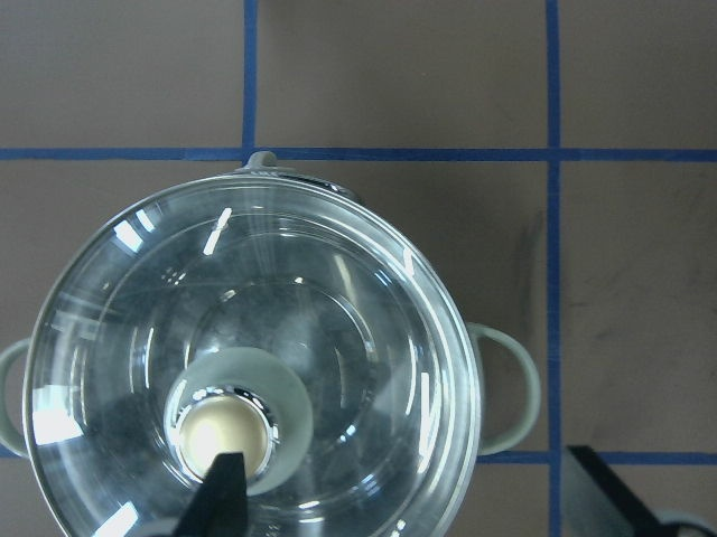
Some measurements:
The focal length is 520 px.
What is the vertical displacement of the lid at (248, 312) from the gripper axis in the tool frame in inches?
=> 0.7 up
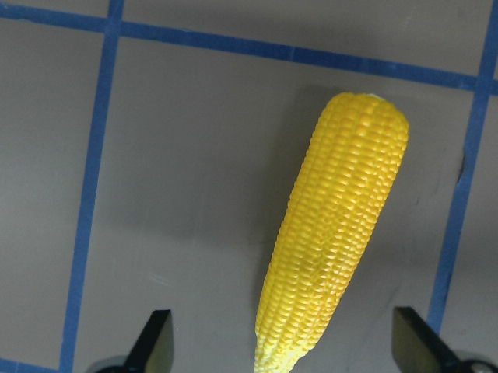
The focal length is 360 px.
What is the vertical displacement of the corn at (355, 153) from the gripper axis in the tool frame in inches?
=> 2.8 up
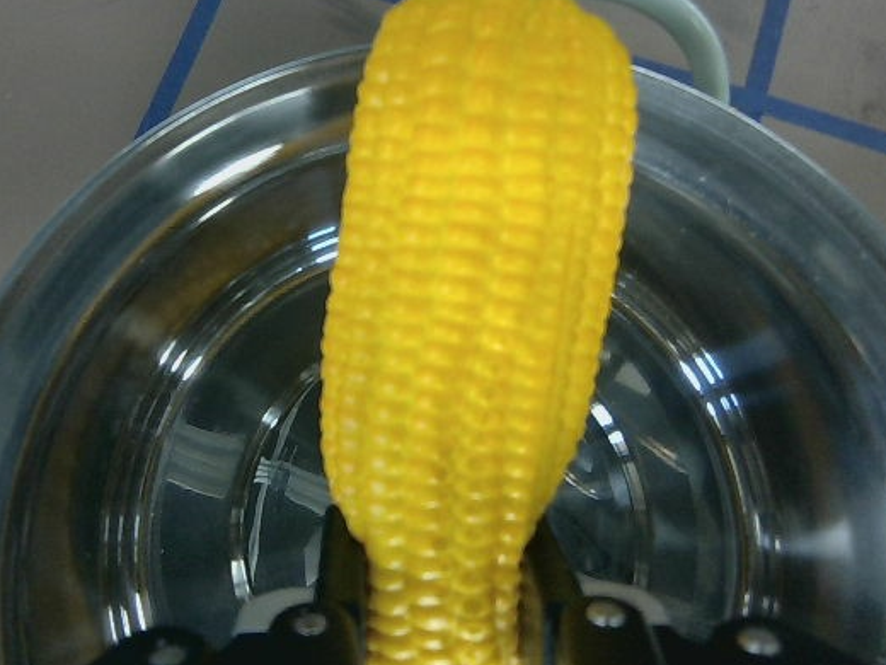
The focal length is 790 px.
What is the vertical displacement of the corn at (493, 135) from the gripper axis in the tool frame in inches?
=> 3.3 up
